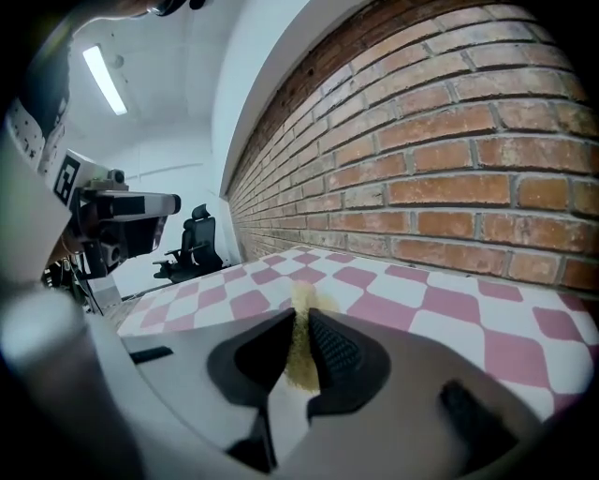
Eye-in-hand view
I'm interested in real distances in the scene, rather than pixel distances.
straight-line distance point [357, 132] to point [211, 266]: 185.2 centimetres
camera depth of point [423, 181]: 20.3 centimetres
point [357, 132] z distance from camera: 27.9 centimetres
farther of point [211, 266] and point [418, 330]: Point [211, 266]
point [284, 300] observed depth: 23.6 centimetres
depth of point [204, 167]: 216.3 centimetres
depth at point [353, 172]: 32.4 centimetres
